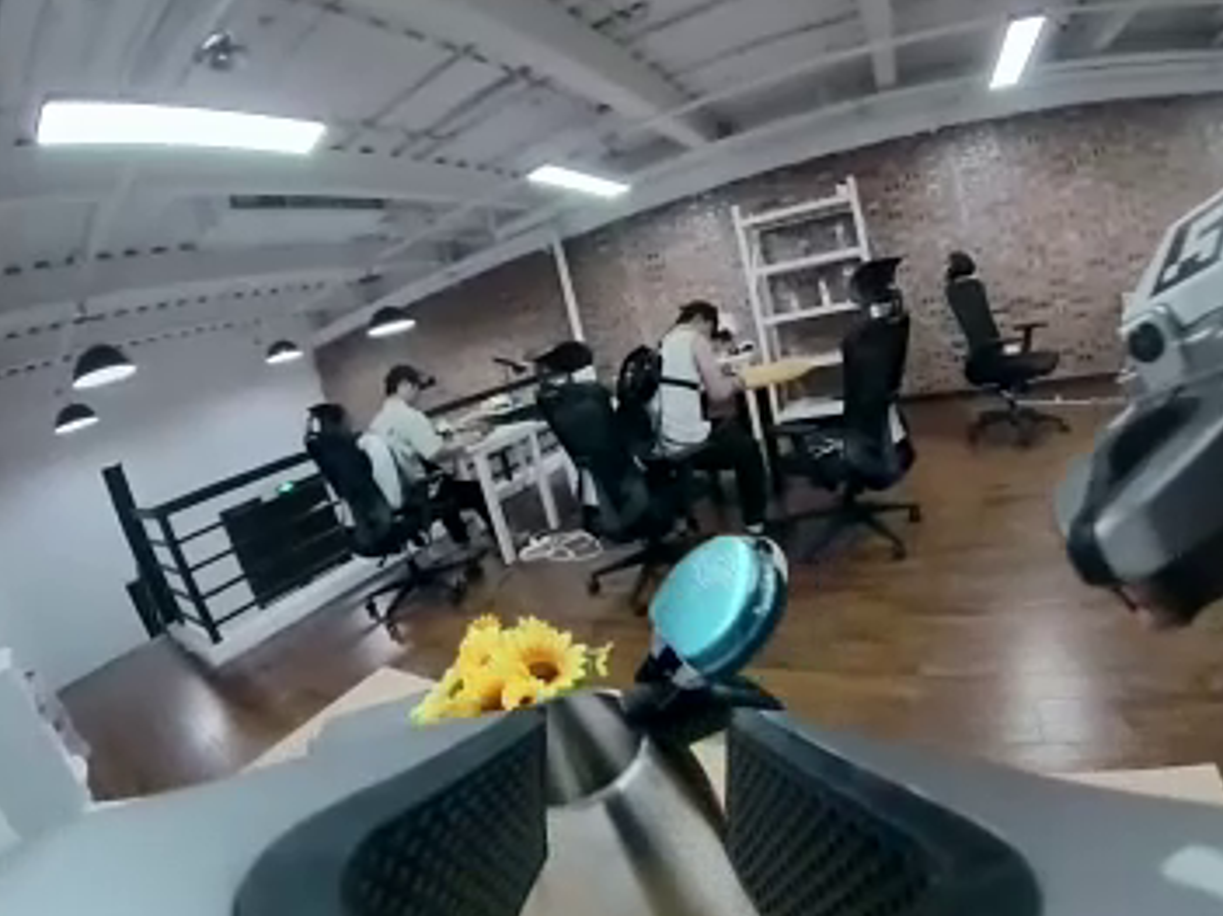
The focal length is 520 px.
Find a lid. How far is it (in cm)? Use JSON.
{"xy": [716, 607], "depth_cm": 25.9}
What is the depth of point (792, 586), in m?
2.15
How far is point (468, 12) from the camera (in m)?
1.69
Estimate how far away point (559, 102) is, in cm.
334.3
